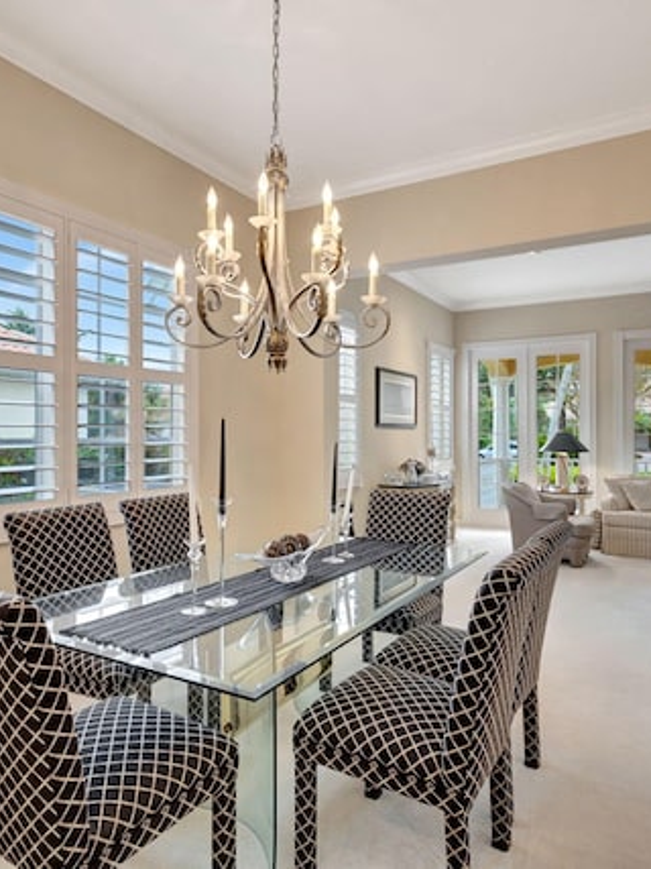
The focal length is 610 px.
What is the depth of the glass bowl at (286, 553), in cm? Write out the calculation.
Endpoints: (246, 561), (322, 529)
Actual size ≈ 30.0 cm
Size in pixels = √((322 − 246)² + (561 − 529)²) = 82 px
Distance = focal length × actual size / size in pixels = 610 × 30.0 / 82 = 223.2 cm
